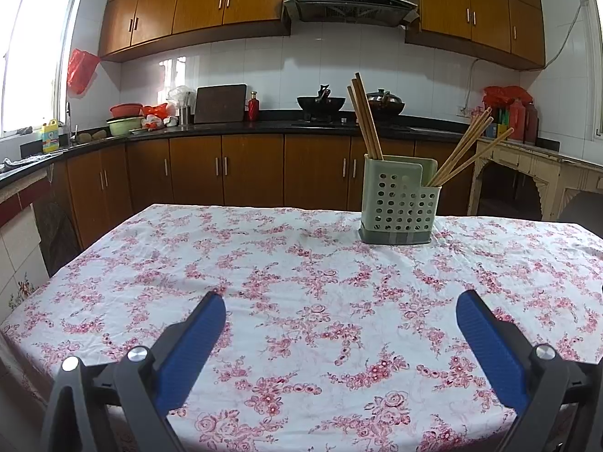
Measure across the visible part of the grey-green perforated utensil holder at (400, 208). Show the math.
Physical size ≈ 13.0 cm
Opposite edges: (362, 198), (437, 203)
Apparent size = √((437 − 362)² + (203 − 198)²) = 75 px
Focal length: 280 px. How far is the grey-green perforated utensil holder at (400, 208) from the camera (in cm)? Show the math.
Depth = focal length × physical size / apparent size = 280 × 13.0 / 75 = 48.5 cm
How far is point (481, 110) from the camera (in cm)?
197.0
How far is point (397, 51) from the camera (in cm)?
188.2
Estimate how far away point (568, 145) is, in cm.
148.8
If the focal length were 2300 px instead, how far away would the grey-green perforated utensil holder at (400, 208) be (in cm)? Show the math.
Depth = focal length × physical size / apparent size = 2300 × 13.0 / 75 = 398.7 cm
